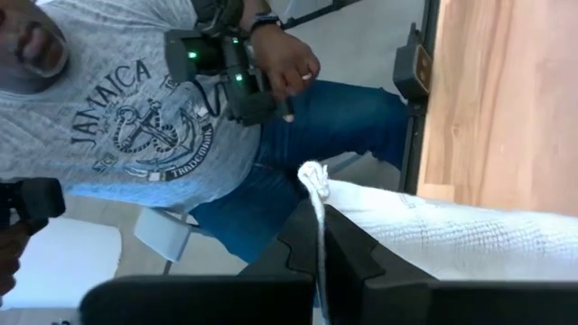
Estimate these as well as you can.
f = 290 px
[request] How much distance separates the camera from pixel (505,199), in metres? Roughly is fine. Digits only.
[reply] 0.26
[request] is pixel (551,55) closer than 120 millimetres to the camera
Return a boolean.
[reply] False
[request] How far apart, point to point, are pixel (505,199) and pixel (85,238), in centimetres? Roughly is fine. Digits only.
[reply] 251
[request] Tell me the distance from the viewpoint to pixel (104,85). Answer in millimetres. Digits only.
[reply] 449
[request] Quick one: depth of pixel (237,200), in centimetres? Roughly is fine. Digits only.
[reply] 73
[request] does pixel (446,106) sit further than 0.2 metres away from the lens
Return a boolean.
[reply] True
